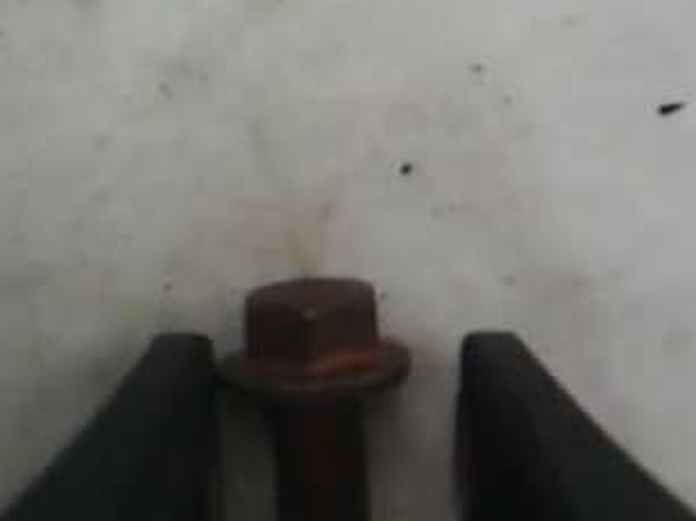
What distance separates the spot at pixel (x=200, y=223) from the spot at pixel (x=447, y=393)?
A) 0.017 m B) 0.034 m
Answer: B
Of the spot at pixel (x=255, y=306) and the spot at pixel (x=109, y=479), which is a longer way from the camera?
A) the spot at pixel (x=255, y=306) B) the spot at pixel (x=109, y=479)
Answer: A
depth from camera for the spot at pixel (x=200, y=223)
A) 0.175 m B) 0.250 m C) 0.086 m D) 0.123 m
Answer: D
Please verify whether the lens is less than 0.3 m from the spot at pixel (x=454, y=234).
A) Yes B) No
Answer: A
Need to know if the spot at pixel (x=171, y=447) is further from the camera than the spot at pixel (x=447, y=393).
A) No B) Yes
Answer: A
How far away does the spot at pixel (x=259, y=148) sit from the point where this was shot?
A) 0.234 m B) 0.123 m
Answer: B
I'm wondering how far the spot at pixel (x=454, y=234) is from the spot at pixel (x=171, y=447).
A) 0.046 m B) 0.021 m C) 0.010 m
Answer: A
